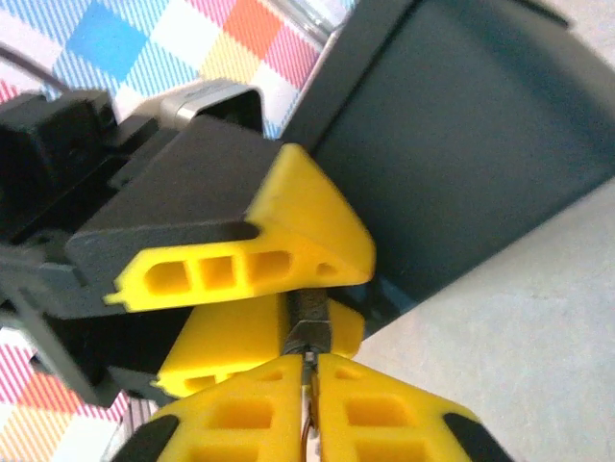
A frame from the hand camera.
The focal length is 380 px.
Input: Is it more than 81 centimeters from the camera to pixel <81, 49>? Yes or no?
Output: No
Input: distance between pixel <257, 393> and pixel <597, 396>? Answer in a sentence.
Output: I'd say 17.3 centimeters.
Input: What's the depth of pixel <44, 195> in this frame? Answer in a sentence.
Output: That's 9.5 centimeters.
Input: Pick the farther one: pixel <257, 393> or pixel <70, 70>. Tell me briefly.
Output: Pixel <70, 70>, by depth.
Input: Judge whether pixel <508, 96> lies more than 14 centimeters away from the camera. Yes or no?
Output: No
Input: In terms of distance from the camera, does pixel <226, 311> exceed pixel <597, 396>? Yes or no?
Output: No
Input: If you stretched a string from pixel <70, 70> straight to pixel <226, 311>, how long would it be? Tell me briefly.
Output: Around 60.5 centimeters.
